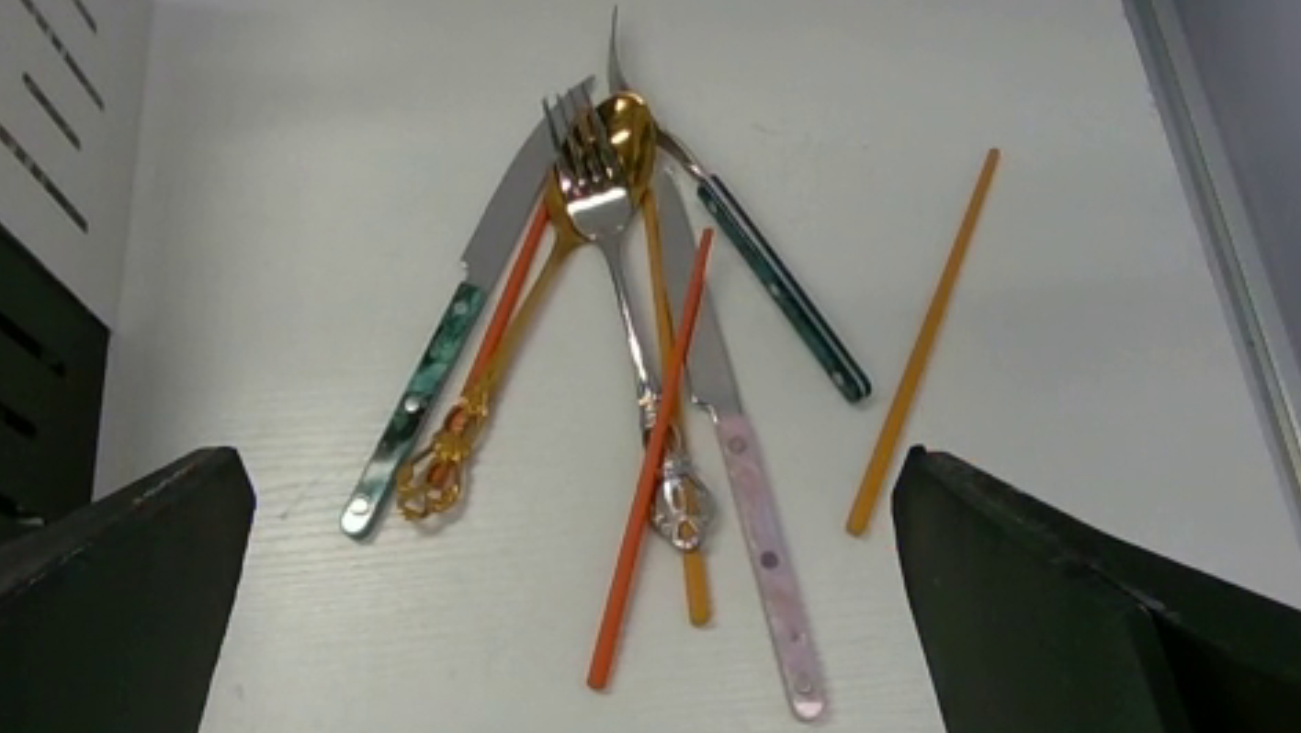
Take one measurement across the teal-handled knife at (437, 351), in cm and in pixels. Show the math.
True span ≈ 19.5 cm
Edge pixels: (347, 533), (546, 134)
Span in pixels = √((546 - 347)² + (533 - 134)²) = 446 px
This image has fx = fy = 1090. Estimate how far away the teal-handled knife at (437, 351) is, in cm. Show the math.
Distance = focal length × true span / span in pixels = 1090 × 19.5 / 446 = 47.7 cm
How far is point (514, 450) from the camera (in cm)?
43.3
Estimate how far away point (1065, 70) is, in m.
0.49
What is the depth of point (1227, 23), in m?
0.50
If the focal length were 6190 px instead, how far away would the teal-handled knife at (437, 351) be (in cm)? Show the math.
Distance = focal length × true span / span in pixels = 6190 × 19.5 / 446 = 270.6 cm
